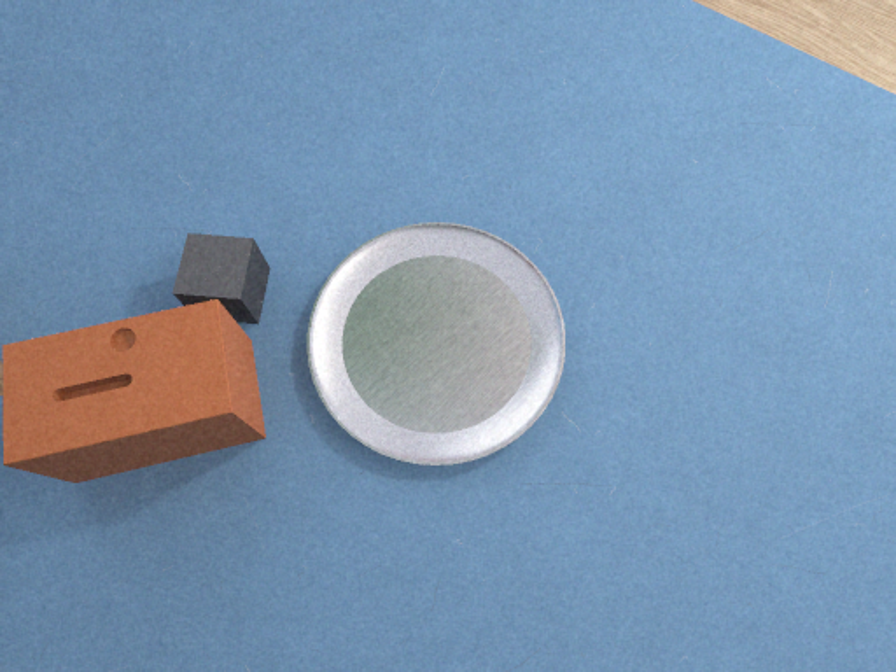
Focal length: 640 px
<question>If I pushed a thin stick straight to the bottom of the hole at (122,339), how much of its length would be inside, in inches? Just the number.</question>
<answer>0.2</answer>
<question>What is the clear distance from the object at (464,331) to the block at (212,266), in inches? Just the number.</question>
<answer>1.4</answer>
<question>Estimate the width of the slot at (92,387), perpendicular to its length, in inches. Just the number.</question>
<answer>0.3</answer>
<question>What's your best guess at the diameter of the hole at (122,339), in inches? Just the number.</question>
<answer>0.5</answer>
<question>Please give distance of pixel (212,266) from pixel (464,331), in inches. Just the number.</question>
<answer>6.4</answer>
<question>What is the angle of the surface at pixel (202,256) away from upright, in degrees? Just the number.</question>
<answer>90</answer>
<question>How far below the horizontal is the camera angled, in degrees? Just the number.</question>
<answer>70</answer>
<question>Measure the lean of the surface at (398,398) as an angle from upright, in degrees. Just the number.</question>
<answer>90</answer>
